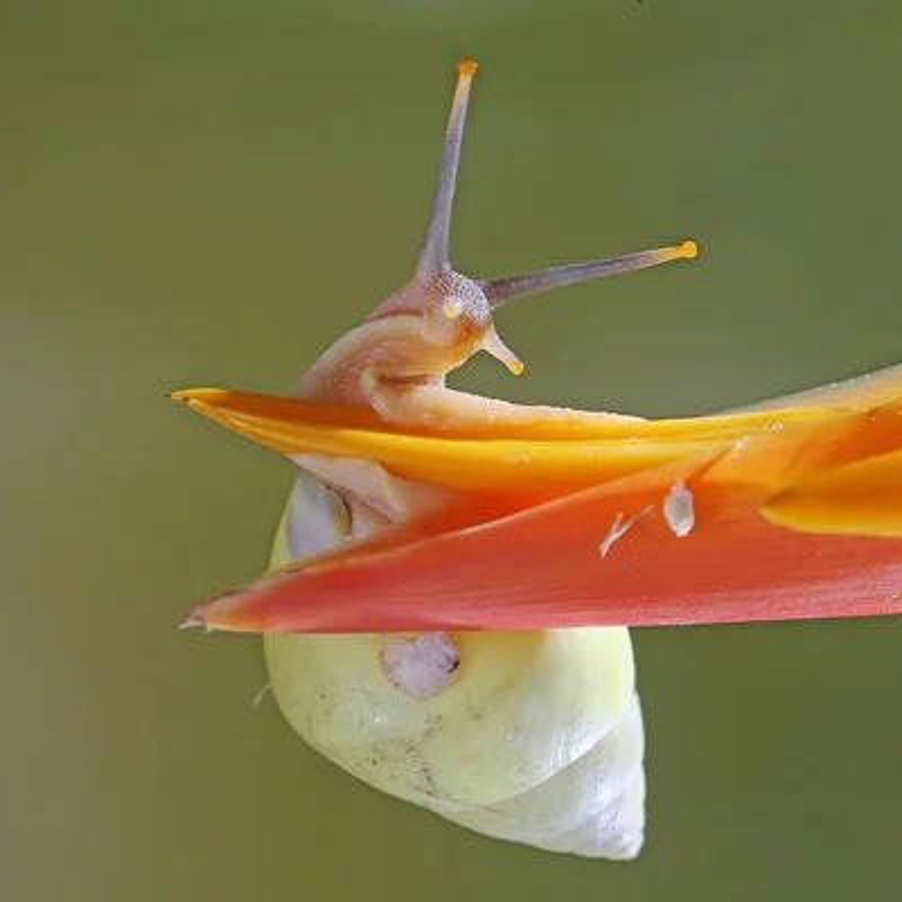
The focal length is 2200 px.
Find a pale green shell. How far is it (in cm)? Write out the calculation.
Position in the image: (481, 729)
Opposite edges: (269, 634), (643, 801)
Apparent span = sqrt((643 - 269)^2 + (801 - 634)^2) = 410 px
True span ≈ 2.3 cm
Distance from the camera = focal length * true span / apparent span = 2200 * 2.3 / 410 = 12.3 cm
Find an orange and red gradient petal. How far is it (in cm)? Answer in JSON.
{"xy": [727, 519], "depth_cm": 9.9}
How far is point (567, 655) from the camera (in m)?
0.123
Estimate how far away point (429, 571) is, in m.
0.102
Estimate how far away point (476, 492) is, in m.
0.104
